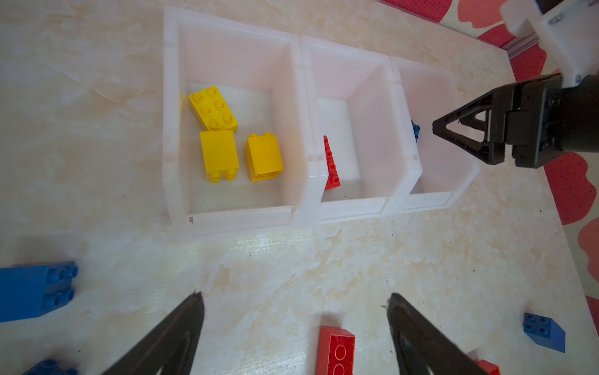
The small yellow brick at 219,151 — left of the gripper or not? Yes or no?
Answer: yes
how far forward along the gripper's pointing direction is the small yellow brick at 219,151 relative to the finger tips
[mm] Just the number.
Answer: 138
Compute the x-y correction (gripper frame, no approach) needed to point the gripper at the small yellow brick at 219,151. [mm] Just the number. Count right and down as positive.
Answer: [-72, -21]
